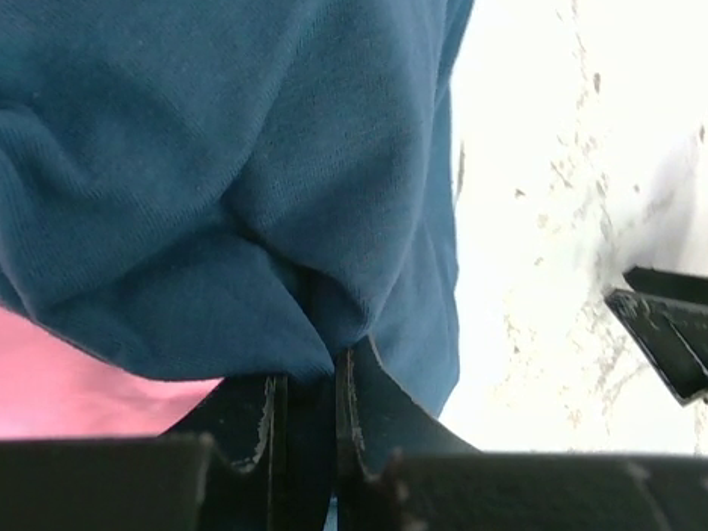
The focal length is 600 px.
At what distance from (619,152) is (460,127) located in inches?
5.88

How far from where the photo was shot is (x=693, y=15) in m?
0.460

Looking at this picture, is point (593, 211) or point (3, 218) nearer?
point (3, 218)

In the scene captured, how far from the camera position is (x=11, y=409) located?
0.997ft

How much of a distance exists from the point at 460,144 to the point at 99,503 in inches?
15.00

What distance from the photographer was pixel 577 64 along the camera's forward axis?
0.420m

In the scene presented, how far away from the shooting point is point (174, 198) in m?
0.105

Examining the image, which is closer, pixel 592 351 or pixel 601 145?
pixel 601 145

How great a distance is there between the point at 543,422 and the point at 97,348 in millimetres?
448

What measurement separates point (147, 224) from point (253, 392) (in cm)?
3.6

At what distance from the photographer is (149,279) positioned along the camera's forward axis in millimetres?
111

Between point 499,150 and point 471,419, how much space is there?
0.200 metres

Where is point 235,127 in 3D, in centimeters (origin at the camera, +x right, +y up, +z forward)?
(-2.2, 2.5, 10.6)

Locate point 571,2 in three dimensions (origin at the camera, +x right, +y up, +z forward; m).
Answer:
(0.147, 0.179, 0.405)

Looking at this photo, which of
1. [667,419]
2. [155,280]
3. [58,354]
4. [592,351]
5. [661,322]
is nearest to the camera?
[155,280]

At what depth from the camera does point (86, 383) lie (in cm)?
31.7

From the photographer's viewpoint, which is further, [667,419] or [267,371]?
[667,419]

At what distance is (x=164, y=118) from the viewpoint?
0.328ft

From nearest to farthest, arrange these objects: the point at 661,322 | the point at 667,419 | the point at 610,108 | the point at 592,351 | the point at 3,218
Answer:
the point at 3,218, the point at 661,322, the point at 610,108, the point at 592,351, the point at 667,419

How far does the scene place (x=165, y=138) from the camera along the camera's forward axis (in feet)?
0.331

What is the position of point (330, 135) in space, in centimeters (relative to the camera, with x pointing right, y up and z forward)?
(-0.5, 2.6, 11.7)

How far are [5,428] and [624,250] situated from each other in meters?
0.452

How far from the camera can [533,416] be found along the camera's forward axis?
48.4 cm
